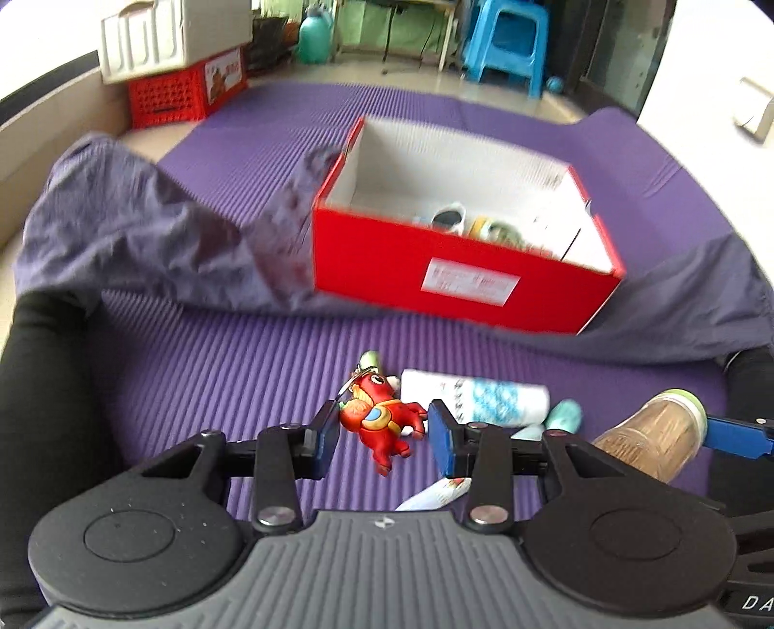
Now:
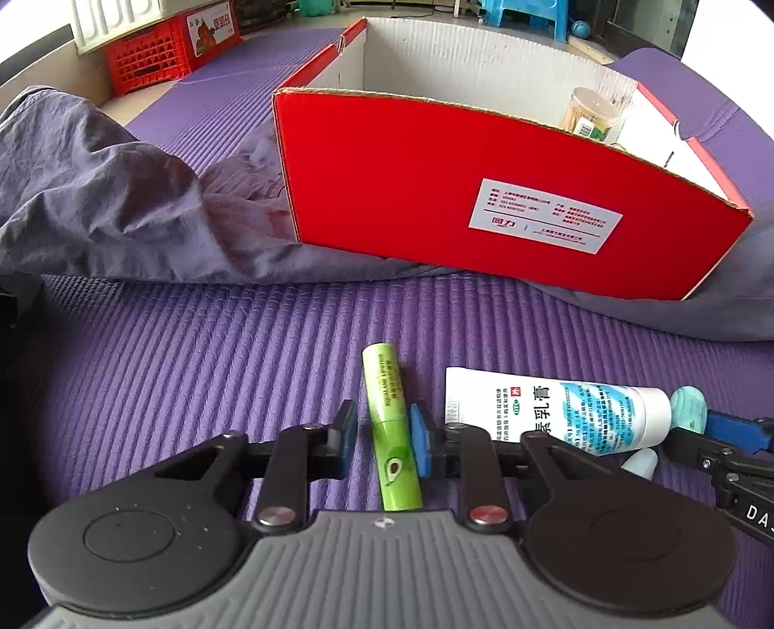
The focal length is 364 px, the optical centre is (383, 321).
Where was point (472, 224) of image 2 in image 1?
[423, 287]
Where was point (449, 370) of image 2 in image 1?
[405, 371]
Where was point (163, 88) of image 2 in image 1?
[181, 131]
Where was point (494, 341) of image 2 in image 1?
[436, 355]
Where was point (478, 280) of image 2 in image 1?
[429, 319]
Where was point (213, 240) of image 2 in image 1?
[263, 285]
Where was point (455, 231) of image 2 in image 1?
[413, 290]
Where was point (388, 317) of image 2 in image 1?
[371, 339]
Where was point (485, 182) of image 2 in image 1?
[431, 262]
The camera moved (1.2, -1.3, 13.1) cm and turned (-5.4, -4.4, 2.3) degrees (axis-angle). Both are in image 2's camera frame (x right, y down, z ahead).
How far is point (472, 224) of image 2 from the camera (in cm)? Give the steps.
Match in image 1: (423, 287)
Lens distortion: small
Corrected for the turn = (423, 287) rotated by (5.4, 4.4, -2.3) degrees = (450, 249)
Shift in y = 249 - 224 = 25 px
Pixels from centre = 249 - 321 = -72 px
Depth = (focal length · move down - pixels from centre · move ahead) / shift = (364 · (-1.3) - (-72) · 13.1) / 25 = (-473.2 - (-943.2)) / 25 = 470 / 25 = 18.8 cm
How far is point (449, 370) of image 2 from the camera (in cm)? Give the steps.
Match in image 1: (405, 371)
Lens distortion: small
Corrected for the turn = (405, 371) rotated by (5.4, 4.4, -2.3) degrees = (434, 335)
Shift in y = 335 - 370 = -35 px
Pixels from centre = 335 - 321 = 14 px
Depth = (focal length · move down - pixels from centre · move ahead) / shift = (364 · (-1.3) - 14 · 13.1) / (-35) = (-473.2 - 183.4) / (-35) = -656.6 / (-35) = 18.8 cm
